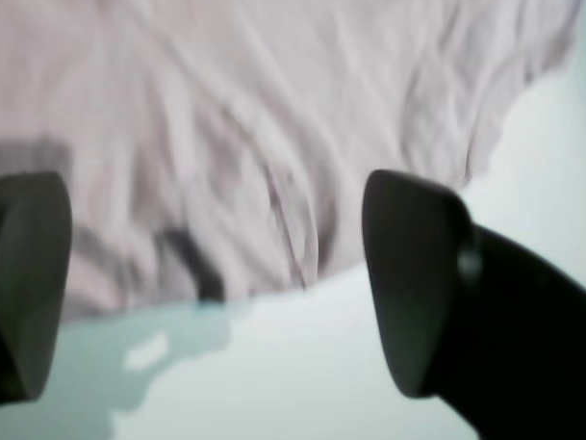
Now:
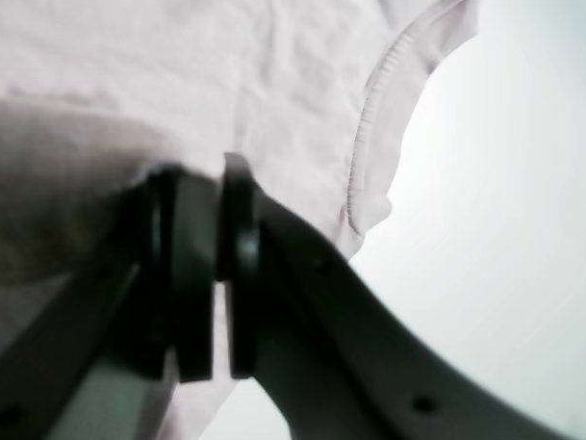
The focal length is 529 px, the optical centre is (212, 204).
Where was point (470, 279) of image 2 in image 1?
hidden
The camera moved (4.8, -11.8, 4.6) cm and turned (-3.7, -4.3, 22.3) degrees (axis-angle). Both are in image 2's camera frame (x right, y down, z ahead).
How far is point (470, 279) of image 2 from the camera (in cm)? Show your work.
In image 1: hidden, so can't triangulate
Depth ≈ 32.6 cm
